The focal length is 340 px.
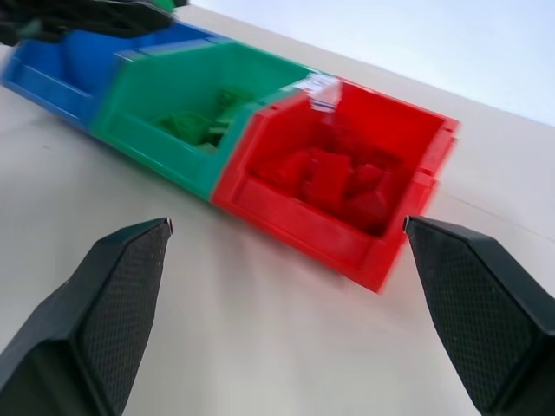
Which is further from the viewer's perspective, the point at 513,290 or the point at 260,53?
the point at 260,53

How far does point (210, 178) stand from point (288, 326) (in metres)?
0.107

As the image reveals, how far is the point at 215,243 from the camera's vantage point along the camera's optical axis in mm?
241

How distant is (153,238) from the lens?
0.089 metres

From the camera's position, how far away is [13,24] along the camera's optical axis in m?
0.187

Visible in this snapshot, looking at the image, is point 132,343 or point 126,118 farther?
point 126,118

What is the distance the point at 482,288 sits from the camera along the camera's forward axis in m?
0.067

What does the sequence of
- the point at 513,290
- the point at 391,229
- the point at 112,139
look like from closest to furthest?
the point at 513,290 → the point at 391,229 → the point at 112,139

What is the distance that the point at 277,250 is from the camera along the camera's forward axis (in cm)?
24.3

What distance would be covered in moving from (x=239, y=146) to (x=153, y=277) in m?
0.149

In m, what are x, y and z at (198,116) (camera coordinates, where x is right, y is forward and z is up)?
(-0.070, 0.320, 0.085)

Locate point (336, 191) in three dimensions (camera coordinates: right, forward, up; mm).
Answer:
(40, 216, 10)

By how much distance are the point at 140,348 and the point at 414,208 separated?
164 mm

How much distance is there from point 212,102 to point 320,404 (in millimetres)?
289

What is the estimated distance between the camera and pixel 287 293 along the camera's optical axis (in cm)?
21.4

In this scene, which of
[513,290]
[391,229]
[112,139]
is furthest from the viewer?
[112,139]

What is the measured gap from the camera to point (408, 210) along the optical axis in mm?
195

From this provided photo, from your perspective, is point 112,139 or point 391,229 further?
point 112,139

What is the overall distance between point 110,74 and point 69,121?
0.168 feet

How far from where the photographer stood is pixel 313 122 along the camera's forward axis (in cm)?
28.6

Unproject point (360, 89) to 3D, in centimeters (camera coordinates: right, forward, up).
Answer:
(7.6, 29.9, 10.3)

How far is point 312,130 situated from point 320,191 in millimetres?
89

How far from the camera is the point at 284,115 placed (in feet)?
0.793
